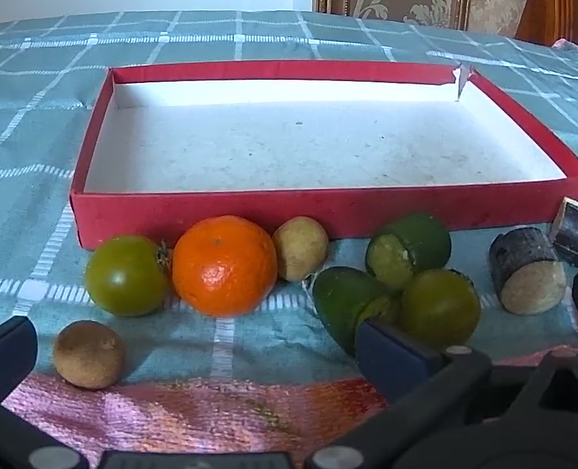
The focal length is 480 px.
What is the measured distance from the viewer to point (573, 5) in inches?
39.17

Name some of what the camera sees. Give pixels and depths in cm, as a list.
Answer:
- red box (340,211): 23.3 cm
- small brown fruit (88,354): 15.3 cm
- green tomato (127,276): 18.1 cm

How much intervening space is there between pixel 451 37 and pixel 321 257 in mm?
579

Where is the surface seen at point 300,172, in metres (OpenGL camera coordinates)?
(0.007, 0.038, -0.298)

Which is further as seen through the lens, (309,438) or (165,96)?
(165,96)

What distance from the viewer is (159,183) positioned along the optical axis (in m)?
0.28

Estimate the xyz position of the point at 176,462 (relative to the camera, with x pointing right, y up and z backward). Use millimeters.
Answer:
(-14, -32, -61)

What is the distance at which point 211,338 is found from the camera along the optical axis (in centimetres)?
19.2

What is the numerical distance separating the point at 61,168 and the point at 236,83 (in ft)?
0.52

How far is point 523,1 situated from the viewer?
1.10 m

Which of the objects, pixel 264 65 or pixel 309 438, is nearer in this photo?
pixel 309 438

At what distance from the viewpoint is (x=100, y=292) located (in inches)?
7.16

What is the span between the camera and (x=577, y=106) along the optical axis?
487mm

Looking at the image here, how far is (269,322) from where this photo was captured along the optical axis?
20.2 centimetres

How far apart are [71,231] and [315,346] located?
14.0 centimetres

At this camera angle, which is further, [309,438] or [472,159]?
[472,159]

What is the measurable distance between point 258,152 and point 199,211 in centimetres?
10.7

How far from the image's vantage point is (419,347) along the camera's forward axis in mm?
113
